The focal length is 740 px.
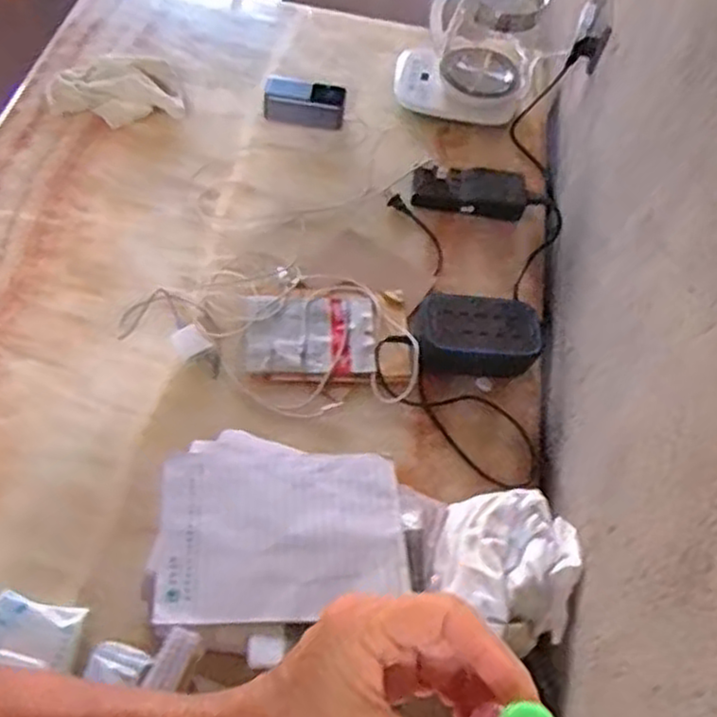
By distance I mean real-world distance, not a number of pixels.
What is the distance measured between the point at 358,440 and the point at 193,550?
0.237 m

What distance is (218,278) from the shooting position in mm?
981

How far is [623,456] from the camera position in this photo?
721 mm

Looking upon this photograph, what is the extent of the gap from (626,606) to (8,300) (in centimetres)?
79.9

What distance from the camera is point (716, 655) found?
19.60 inches

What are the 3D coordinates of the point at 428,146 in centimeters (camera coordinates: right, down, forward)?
(10.7, -32.4, 113.2)

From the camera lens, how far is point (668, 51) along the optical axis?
83.9cm

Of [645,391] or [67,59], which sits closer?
[645,391]

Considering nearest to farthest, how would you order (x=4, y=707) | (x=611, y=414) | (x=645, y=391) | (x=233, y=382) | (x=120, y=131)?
(x=4, y=707), (x=645, y=391), (x=611, y=414), (x=233, y=382), (x=120, y=131)

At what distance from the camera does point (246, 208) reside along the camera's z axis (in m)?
1.079

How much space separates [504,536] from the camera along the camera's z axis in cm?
77.4

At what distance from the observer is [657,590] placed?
0.593 metres

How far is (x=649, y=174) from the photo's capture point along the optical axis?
0.810 meters

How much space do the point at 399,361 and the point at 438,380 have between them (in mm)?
54

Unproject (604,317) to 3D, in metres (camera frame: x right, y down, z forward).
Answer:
(0.273, -0.046, 0.844)

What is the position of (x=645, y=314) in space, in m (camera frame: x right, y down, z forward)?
(0.279, -0.043, 0.743)

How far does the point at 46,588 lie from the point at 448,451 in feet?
1.590

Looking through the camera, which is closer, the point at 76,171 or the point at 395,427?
the point at 395,427

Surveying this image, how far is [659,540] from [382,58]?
0.973 metres

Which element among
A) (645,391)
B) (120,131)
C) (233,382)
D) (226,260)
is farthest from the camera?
(120,131)

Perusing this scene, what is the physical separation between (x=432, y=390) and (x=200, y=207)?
0.442m

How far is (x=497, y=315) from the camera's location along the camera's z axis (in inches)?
36.75

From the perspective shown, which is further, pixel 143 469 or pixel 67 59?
pixel 67 59
